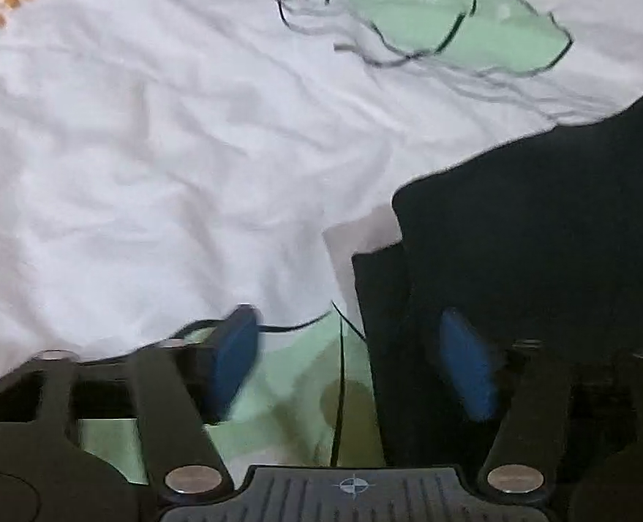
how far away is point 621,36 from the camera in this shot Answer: It's roughly 451 millimetres from the lens.
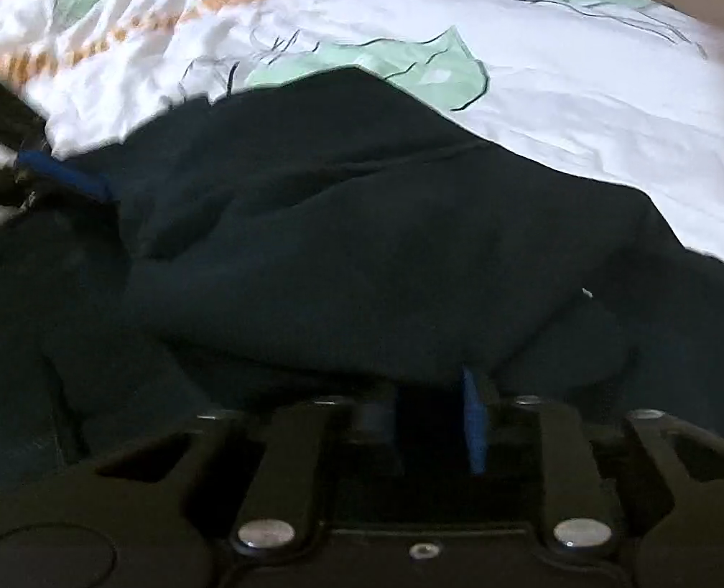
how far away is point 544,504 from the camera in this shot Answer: It's roughly 61 millimetres from the lens.
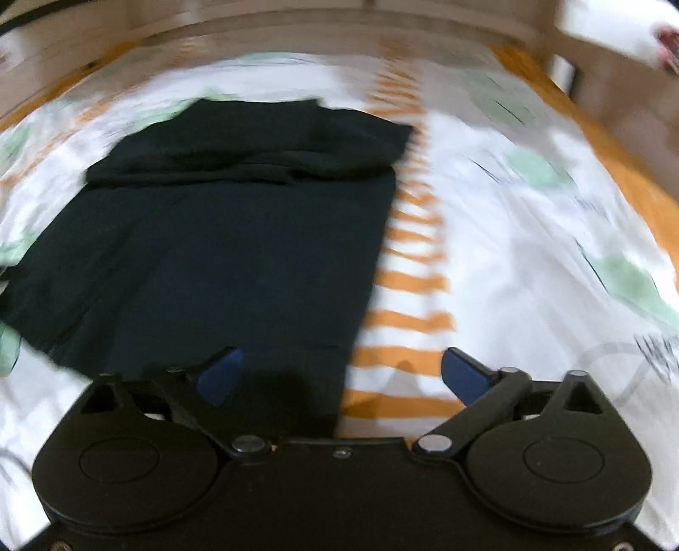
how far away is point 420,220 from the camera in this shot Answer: It's roughly 269 millimetres from the lens.
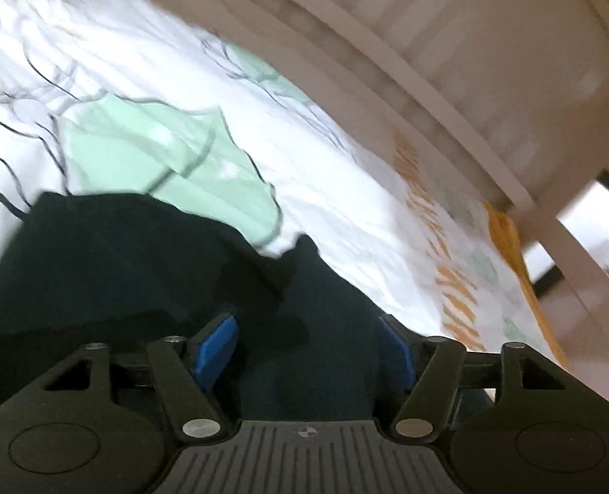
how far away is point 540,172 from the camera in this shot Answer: It's roughly 1077 millimetres from the lens.
